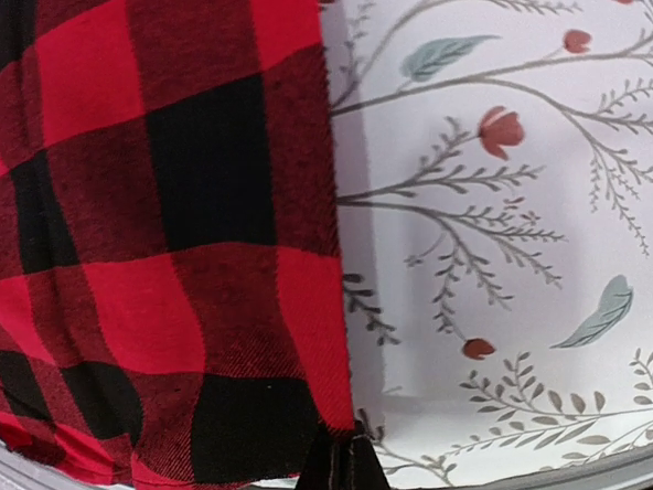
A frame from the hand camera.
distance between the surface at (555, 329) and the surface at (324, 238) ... 68 millimetres
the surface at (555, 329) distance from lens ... 88 millimetres
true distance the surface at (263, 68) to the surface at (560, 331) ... 104 millimetres
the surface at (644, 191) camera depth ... 73 millimetres
